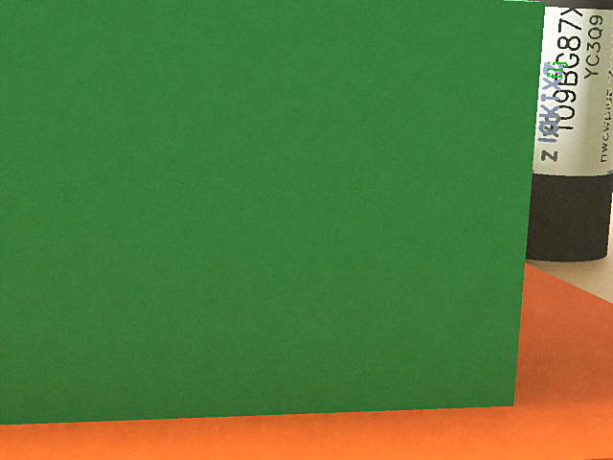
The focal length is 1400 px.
> Order the spot at pixel (551, 264) and the spot at pixel (321, 140) by distance to the camera: which is closest?
The spot at pixel (321, 140).
> How far off is the spot at pixel (544, 56) from whoever took this picture, in centimeters?
~62.7 cm.
> Is the spot at pixel (308, 0) farther from the camera than the spot at pixel (579, 111), or is it the other way around?
The spot at pixel (579, 111).
> Give an estimate of the distance between the spot at pixel (544, 56) and the spot at pixel (201, 345). Report lengths in centimeters.
~29.4 cm.
> Distance from the spot at pixel (321, 140) to the spot at pixel (551, 264), in centimeters?
~27.9 cm.
> Work out how far the spot at pixel (201, 345) is from the camera's viewpoint. Report lengths in centimeters.
~39.1 cm.
